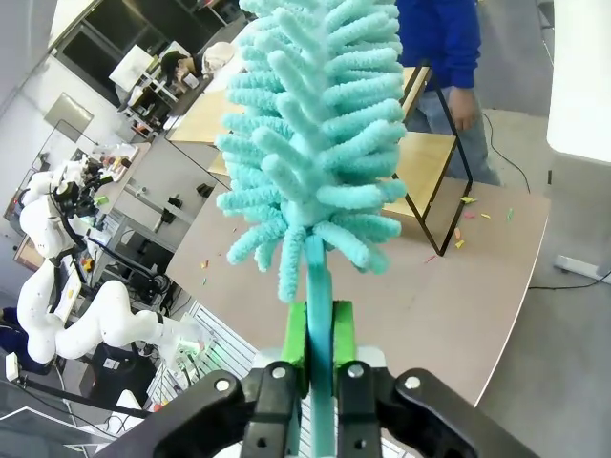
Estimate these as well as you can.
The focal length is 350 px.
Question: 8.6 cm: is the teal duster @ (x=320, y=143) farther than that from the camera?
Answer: Yep.

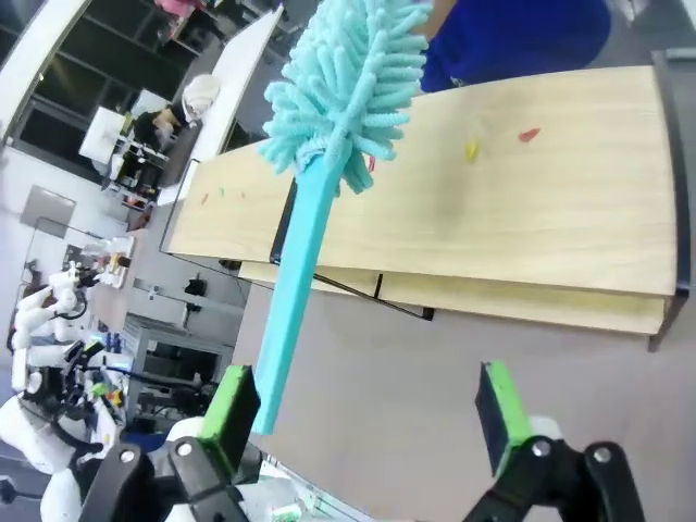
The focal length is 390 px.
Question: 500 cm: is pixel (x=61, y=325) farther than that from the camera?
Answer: Nope.

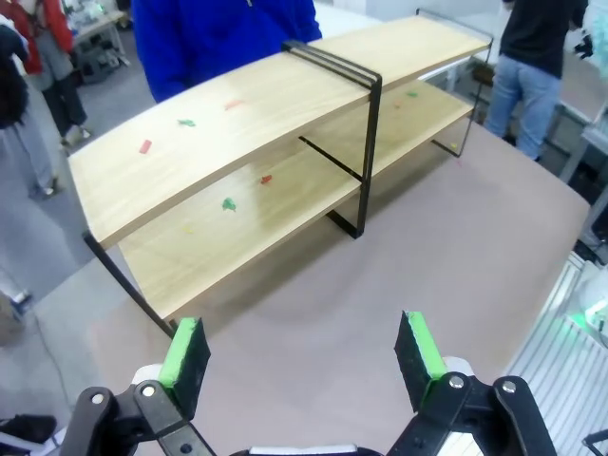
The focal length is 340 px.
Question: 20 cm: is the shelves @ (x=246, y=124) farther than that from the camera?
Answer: Yep.

